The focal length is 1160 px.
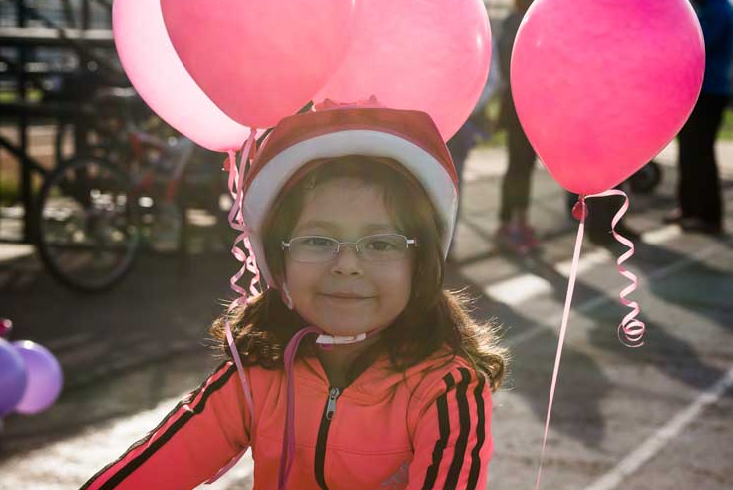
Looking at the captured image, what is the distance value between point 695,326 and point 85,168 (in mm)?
3697

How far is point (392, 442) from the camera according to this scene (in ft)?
6.26

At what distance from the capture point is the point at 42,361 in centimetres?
454

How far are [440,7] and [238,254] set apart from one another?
24.6 inches

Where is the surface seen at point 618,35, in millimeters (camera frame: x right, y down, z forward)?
(449, -373, 2067)

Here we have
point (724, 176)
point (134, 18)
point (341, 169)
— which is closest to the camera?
point (341, 169)

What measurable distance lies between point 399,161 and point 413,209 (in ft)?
0.32

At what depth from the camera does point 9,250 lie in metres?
8.40

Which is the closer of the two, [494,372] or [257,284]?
[494,372]

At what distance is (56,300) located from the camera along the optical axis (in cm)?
682

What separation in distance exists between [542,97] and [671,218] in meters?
8.49

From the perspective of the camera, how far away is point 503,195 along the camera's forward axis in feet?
29.4

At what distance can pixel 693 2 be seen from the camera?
9110 millimetres

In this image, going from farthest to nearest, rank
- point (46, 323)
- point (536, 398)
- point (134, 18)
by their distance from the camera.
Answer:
point (46, 323)
point (536, 398)
point (134, 18)

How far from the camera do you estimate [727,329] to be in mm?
6523

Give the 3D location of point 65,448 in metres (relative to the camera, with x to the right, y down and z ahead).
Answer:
(-1.16, 0.78, 4.46)

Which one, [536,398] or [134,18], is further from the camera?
[536,398]

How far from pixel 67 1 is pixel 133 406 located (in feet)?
18.2

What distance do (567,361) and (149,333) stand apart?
7.14 feet

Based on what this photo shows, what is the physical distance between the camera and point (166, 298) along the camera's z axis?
22.7ft

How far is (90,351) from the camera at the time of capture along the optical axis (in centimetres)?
578

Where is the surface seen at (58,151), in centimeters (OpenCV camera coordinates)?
(-221, -67, 832)

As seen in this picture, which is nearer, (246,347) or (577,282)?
(246,347)
